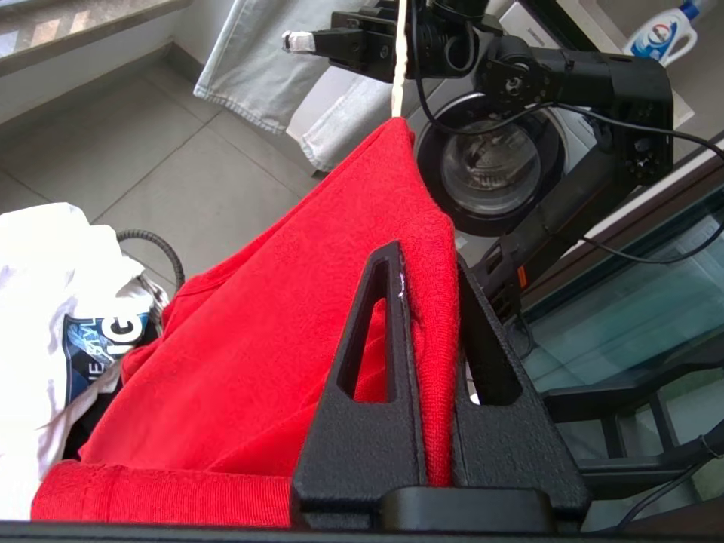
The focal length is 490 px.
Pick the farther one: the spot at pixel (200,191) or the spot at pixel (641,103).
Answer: The spot at pixel (200,191)
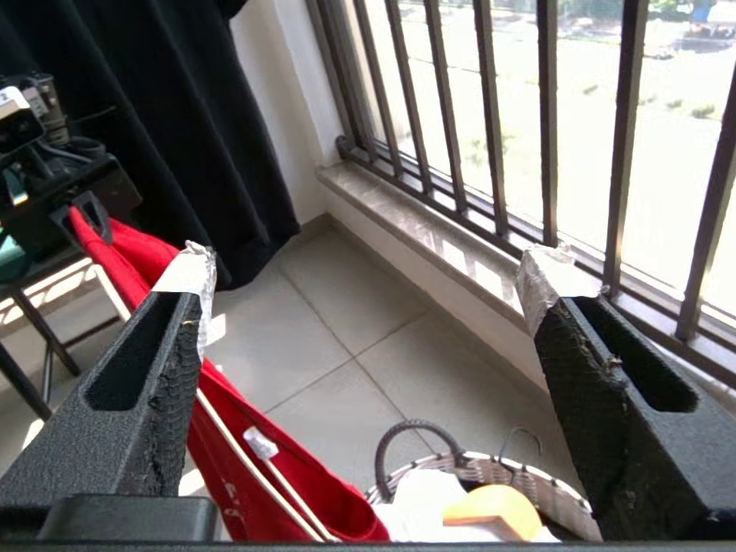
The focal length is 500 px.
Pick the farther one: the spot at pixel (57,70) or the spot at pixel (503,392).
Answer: The spot at pixel (503,392)
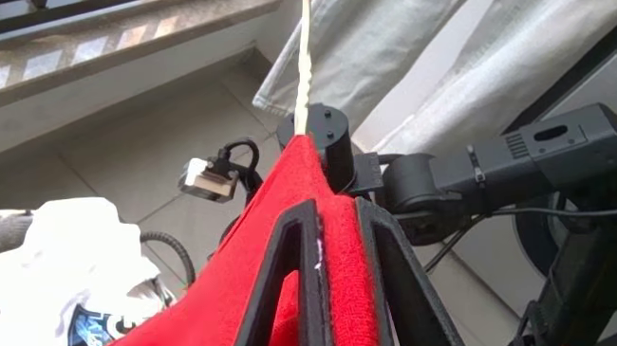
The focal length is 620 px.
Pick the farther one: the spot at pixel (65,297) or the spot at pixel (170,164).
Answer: The spot at pixel (170,164)
